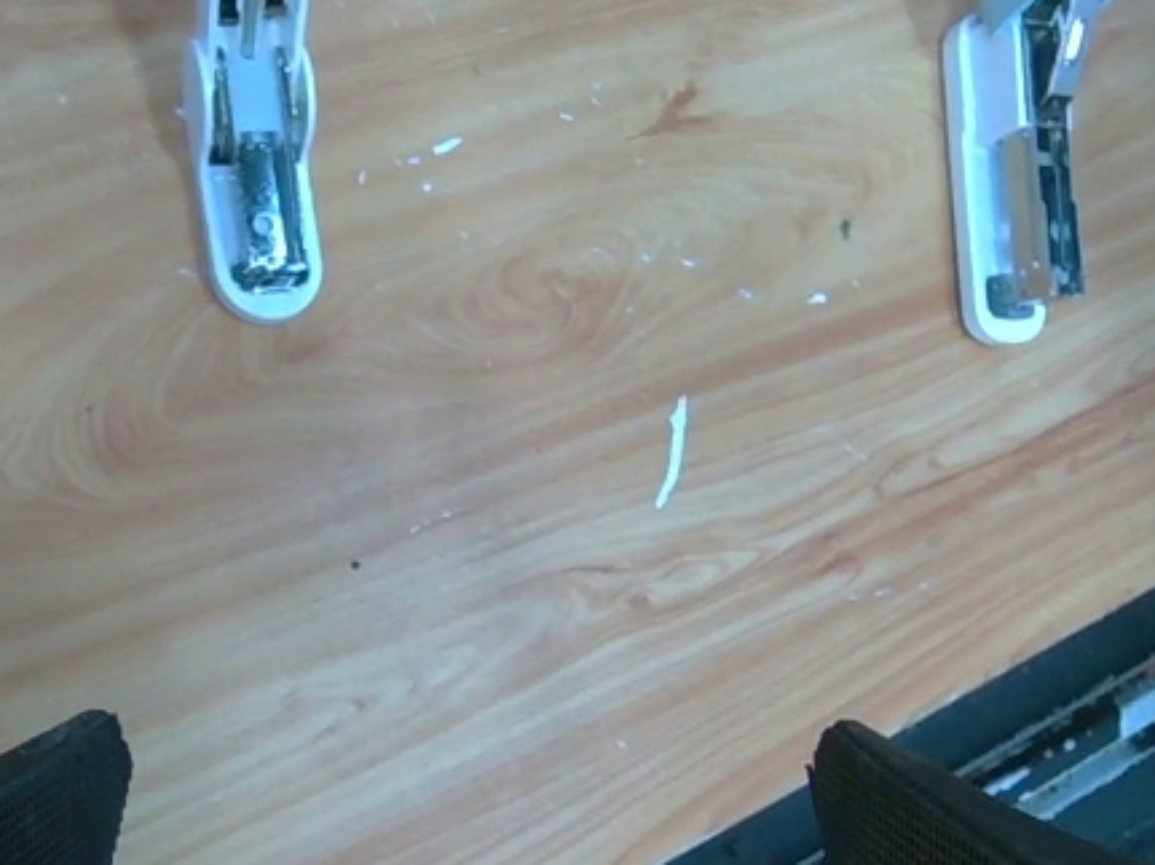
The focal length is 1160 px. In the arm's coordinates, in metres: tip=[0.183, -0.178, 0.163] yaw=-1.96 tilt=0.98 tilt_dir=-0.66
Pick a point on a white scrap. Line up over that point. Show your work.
White scrap: at (673, 464)
Spot straight below the gripper: (249, 689)
Error right in the image ≈ 0.122 m
Error up in the image ≈ 0.066 m
Image right, in the arm's axes = (cos(yaw), sin(yaw)) = (cos(-1.96), sin(-1.96)) = (-0.379, -0.925)
Image up, in the arm's axes = (-sin(yaw), cos(yaw)) = (0.925, -0.379)
Move = error right × image right + error up × image up = 0.122 × (-0.379, -0.925) + 0.066 × (0.925, -0.379) = (0.015, -0.138) m
Target = tip + move = (0.183, -0.178) + (0.015, -0.138) = (0.198, -0.316) m
Distance to move = √(0.015² + (-0.138)²) = 0.139 m
Lined up to begin with (within 0.02 m)? 0.139 ≥ 0.02, so no
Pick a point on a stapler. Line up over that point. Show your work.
Stapler: at (247, 76)
Spot straight below the gripper: (249, 689)
Error right in the image ≈ -0.009 m
Error up in the image ≈ 0.144 m
Image right, in the arm's axes = (cos(yaw), sin(yaw)) = (cos(-1.96), sin(-1.96)) = (-0.379, -0.925)
Image up, in the arm's axes = (-sin(yaw), cos(yaw)) = (0.925, -0.379)
Move = error right × image right + error up × image up = -0.009 × (-0.379, -0.925) + 0.144 × (0.925, -0.379) = (0.137, -0.046) m
Target = tip + move = (0.183, -0.178) + (0.137, -0.046) = (0.320, -0.224) m
Distance to move = √(0.137² + (-0.046)²) = 0.145 m
Lined up to begin with (within 0.02 m)? 0.145 ≥ 0.02, so no
